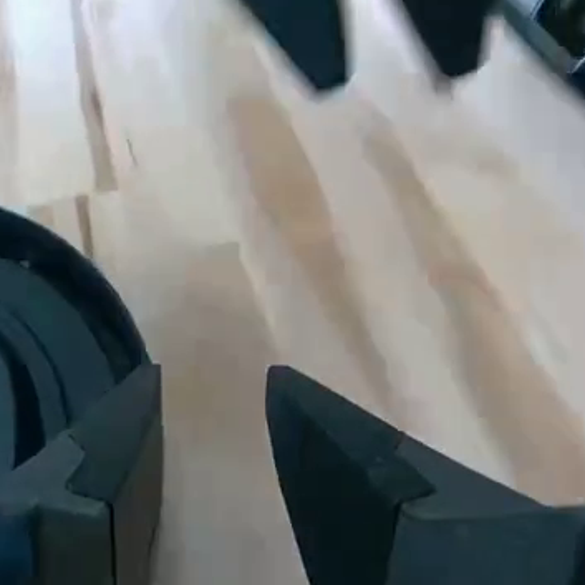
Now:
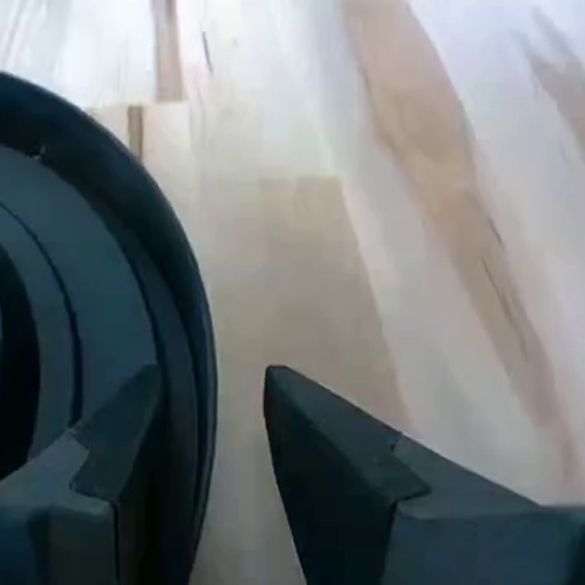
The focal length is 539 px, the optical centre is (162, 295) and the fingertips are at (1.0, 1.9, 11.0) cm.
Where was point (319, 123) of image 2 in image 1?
[219, 200]
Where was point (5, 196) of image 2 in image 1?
[3, 298]
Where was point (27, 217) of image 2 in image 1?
[20, 313]
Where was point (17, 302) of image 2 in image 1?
[24, 381]
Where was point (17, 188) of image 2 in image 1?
[8, 289]
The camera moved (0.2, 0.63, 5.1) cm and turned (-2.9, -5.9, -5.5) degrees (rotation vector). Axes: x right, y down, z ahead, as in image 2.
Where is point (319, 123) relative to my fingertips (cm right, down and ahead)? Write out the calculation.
Same point in image 1: (219, 200)
Lens distortion: small
Without the rotation = (219, 200) rotated by (2.9, 5.9, 5.5) degrees = (287, 179)
Parallax in y = 179 - 123 = 56 px
Pixels from centre = 179 - 295 = -116 px
Depth = (focal length * move down - pixels from centre * move ahead) / parallax = (539 * 0.63 - (-116) * 5.1) / 56 = (339.57 - (-591.6)) / 56 = 931.17 / 56 = 16.6 cm
Right of the camera = (x - centre x) * depth / focal length = (319 - 162) * 16.6 / 539 = 4.8 cm
Down from the camera = (y - centre y) * depth / focal length = (123 - 295) * 16.6 / 539 = -5.3 cm
From the fingertips = (right, down, depth) - fingertips = (4.8, -5.3, 16.6) - (1.0, 1.9, 11.0) = (3.8, -7.2, 5.6) cm
Would the fingertips close on that exact spot? no
